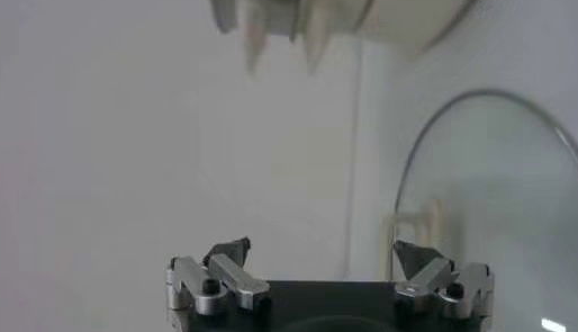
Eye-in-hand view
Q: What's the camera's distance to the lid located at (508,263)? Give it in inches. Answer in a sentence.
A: The distance between the lens and the lid located at (508,263) is 9.8 inches.
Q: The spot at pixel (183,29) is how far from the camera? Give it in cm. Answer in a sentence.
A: From the viewpoint of this photo, the spot at pixel (183,29) is 66.5 centimetres away.
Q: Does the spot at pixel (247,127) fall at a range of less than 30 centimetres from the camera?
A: nope
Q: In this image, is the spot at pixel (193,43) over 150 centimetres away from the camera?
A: nope
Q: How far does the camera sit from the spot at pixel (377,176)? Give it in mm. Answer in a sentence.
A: Looking through the camera, the spot at pixel (377,176) is about 525 millimetres away.
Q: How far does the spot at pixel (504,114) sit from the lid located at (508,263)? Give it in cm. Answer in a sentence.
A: Measured point to point, the lid located at (508,263) and the spot at pixel (504,114) are 10.6 centimetres apart.
